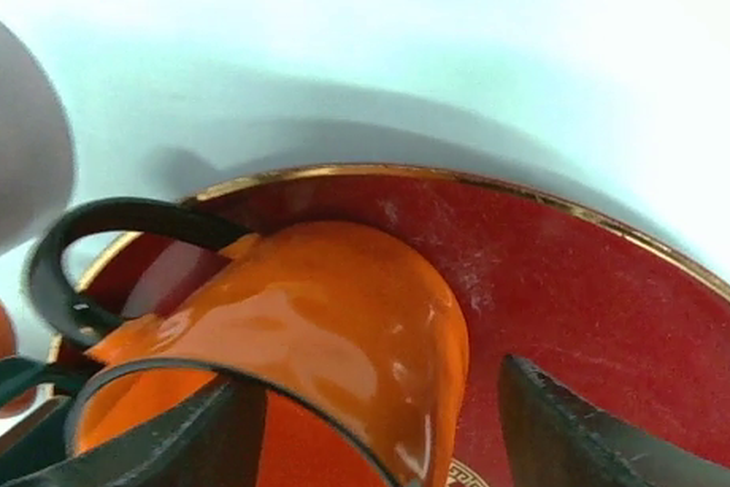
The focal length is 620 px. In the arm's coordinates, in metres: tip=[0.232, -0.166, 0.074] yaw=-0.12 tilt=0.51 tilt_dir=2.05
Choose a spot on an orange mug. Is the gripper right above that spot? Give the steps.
Orange mug: at (334, 313)
Going straight down, the gripper lands at: (422, 298)
Error right in the picture: about -0.010 m
Error up in the picture: about 0.015 m (as if seen from straight overhead; perspective puts the point's pixel below the landing spot)
Picture right, in the arm's axes = (cos(yaw), sin(yaw)) = (cos(-0.12), sin(-0.12)) = (0.993, -0.120)
Picture up, in the arm's axes = (-sin(yaw), cos(yaw)) = (0.120, 0.993)
Move = error right * picture right + error up * picture up = -0.010 * (0.993, -0.120) + 0.015 * (0.120, 0.993) = (-0.008, 0.016) m
Target = tip + move = (0.232, -0.166) + (-0.008, 0.016) = (0.224, -0.150) m
Distance to move = sqrt((-0.008)^2 + 0.016^2) = 0.018 m
Lined up (within 0.02 m)? 0.018 < 0.02, so yes
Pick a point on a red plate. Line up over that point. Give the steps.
Red plate: at (633, 327)
Going straight down, the gripper lands at: (422, 298)
Error right in the picture: about 0.061 m
Error up in the picture: about -0.011 m
Picture right, in the arm's axes = (cos(yaw), sin(yaw)) = (cos(-0.12), sin(-0.12)) = (0.993, -0.120)
Picture up, in the arm's axes = (-sin(yaw), cos(yaw)) = (0.120, 0.993)
Move = error right * picture right + error up * picture up = 0.061 * (0.993, -0.120) + (-0.011) * (0.120, 0.993) = (0.059, -0.018) m
Target = tip + move = (0.232, -0.166) + (0.059, -0.018) = (0.291, -0.184) m
Distance to move = sqrt(0.059^2 + (-0.018)^2) = 0.062 m
Already lined up (within 0.02 m)? 0.062 >= 0.02, so no
